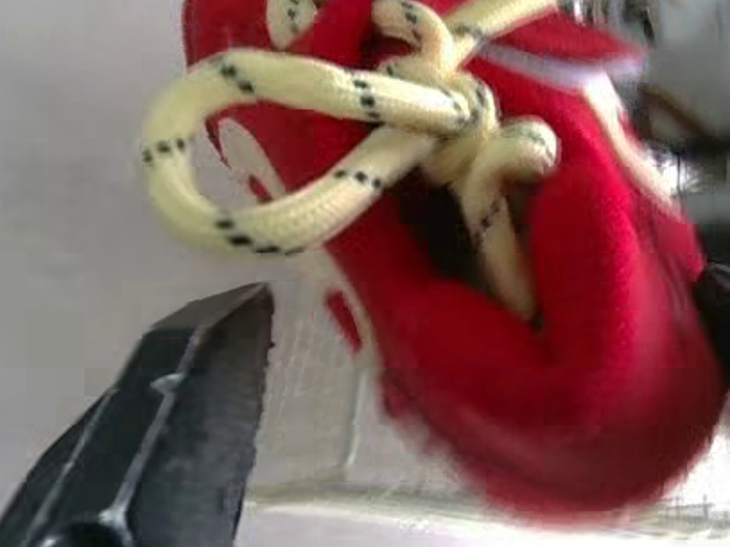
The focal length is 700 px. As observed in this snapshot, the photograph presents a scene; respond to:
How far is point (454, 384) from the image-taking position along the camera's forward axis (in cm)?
8.4

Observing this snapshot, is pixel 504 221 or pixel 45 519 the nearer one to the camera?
pixel 45 519

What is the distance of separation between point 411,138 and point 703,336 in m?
0.05

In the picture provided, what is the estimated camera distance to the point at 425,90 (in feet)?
0.27

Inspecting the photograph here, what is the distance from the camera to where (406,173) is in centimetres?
9.1

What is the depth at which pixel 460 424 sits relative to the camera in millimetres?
84

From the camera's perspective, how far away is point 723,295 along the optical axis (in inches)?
3.51

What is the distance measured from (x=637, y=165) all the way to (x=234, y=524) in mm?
71

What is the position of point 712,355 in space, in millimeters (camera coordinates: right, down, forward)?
(46, 11, 90)

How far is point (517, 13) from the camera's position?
9.2 cm

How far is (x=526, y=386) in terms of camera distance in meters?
0.08

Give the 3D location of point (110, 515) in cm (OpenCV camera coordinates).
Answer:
(-2.1, 2.0, 6.2)

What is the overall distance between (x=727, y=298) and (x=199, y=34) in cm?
11.3

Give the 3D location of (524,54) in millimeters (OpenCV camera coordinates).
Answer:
(22, -30, 92)

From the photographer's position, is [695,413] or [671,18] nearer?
[695,413]

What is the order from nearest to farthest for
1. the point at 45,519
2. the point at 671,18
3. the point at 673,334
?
the point at 45,519, the point at 673,334, the point at 671,18

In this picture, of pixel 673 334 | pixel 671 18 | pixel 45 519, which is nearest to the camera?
pixel 45 519

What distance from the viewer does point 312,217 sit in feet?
0.26

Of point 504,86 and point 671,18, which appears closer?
point 504,86

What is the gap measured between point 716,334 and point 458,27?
5.4 centimetres

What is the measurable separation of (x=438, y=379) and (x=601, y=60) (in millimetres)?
50

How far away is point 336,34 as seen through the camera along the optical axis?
0.09 metres
